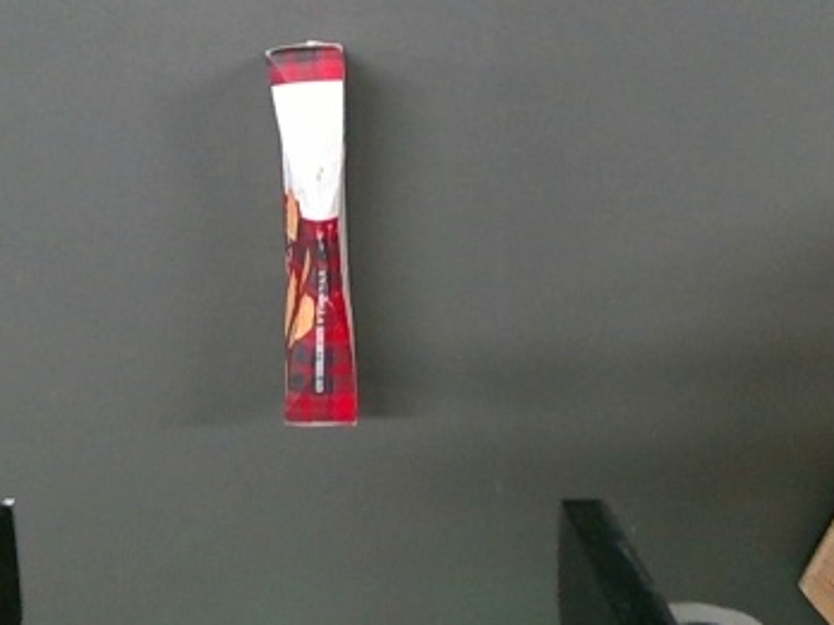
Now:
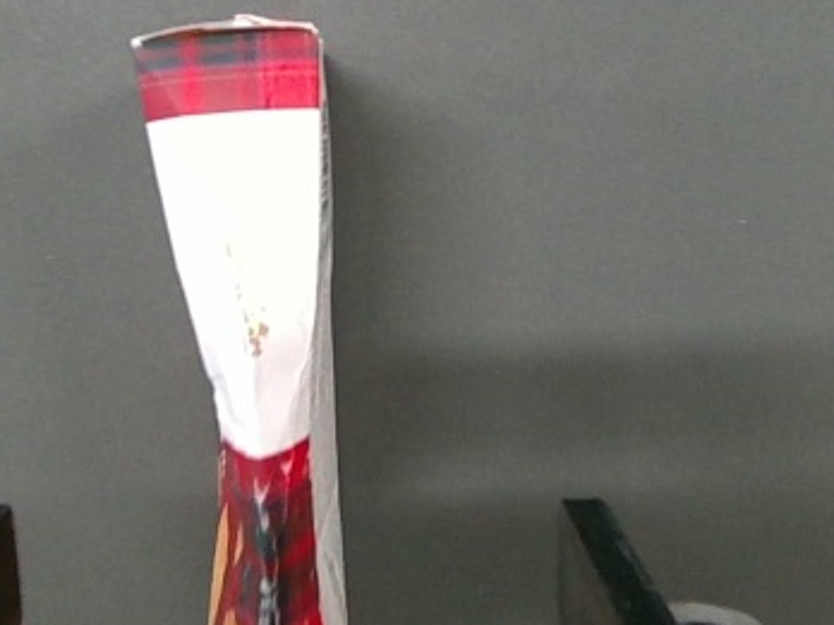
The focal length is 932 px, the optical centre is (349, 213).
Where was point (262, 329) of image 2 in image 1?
[321, 169]
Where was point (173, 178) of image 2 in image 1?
[282, 110]
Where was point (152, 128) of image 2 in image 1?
[274, 89]
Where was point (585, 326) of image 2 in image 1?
[474, 185]
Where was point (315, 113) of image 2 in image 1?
[341, 81]
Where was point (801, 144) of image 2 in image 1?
[584, 92]
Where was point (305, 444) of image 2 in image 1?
[336, 218]
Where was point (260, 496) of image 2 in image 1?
[318, 238]
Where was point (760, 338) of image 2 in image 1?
[564, 192]
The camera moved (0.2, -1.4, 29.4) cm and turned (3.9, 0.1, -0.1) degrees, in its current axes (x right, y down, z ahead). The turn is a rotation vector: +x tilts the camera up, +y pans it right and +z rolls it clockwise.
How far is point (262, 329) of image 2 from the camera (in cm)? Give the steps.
In image 1: (321, 169)
Lens distortion: small
With the camera's turn undone = (321, 169) rotated by (-3.9, -0.1, 0.1) degrees = (319, 232)
Disparity in y = 232 − 329 = -97 px
Pixels from centre = 232 − 213 = 19 px
Depth = (focal length × move down − pixels from centre × move ahead) ÷ disparity = (932 × (-1.4) − 19 × 29.4) ÷ (-97) = (-1304.8 − 558.6) ÷ (-97) = -1863.4 ÷ (-97) = 19.2 cm
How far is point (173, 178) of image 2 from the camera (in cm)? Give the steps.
In image 1: (282, 110)
Lens distortion: small
With the camera's turn undone = (282, 110) rotated by (-3.9, -0.1, 0.1) degrees = (281, 174)
Disparity in x = 281 − 173 = 108 px
Pixels from centre = 281 − 349 = -68 px
Depth = (focal length × move right − pixels from centre × move ahead) ÷ disparity = (932 × 0.2 − (-68) × 29.4) ÷ 108 = (186.4 − (-1999.2)) ÷ 108 = 2185.6 ÷ 108 = 20.2 cm
